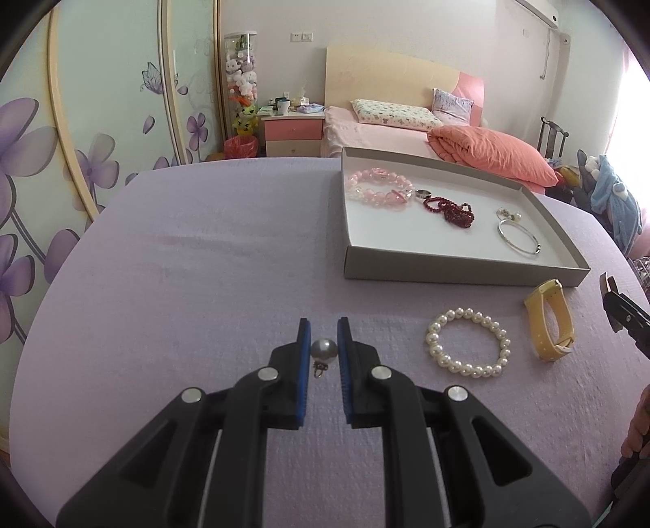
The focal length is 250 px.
Give the 3D distance separating the spot at x=211, y=105 and the spot at x=207, y=163.
Answer: That's roughly 1.734 m.
Estimate the extra distance from the camera to the spot at x=211, y=105 compared with the spot at x=207, y=163.
Answer: 1.165 m behind.
What depth would a depth sensor at the camera report for the spot at x=144, y=424?
Answer: 0.106 m.
Quick one: depth of the spot at x=207, y=132?
Answer: The spot at x=207, y=132 sits about 1.550 m away.
